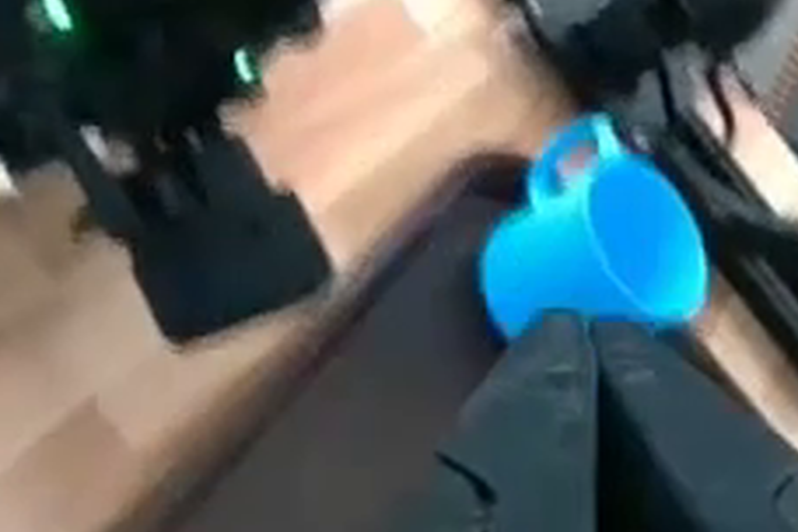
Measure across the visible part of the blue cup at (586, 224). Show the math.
True size: about 10.4 cm
Opposite edges: (494, 231), (693, 217)
Size in the image = sqrt((693 - 494)^2 + (231 - 217)^2) = 199 px
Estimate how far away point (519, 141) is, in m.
0.689
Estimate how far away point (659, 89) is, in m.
0.759
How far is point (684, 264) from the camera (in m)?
0.585
